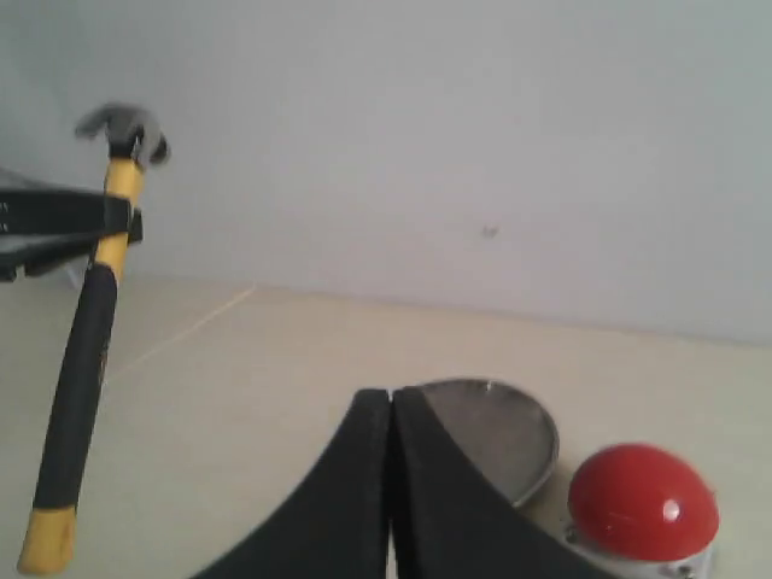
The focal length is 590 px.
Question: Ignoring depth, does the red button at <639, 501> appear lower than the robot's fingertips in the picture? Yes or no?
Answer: Yes.

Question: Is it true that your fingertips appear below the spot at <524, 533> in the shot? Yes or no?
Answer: No.

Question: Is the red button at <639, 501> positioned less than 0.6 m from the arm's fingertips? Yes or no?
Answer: Yes.

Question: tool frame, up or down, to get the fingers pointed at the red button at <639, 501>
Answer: Down.

